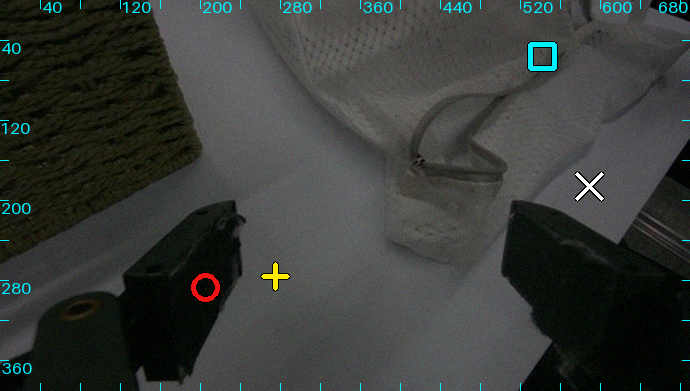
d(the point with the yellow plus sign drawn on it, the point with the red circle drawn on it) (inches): 4
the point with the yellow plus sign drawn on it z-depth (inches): 7
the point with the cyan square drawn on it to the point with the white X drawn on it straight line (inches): 5
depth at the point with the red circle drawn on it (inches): 3
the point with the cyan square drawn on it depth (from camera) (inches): 12
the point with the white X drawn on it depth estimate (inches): 9
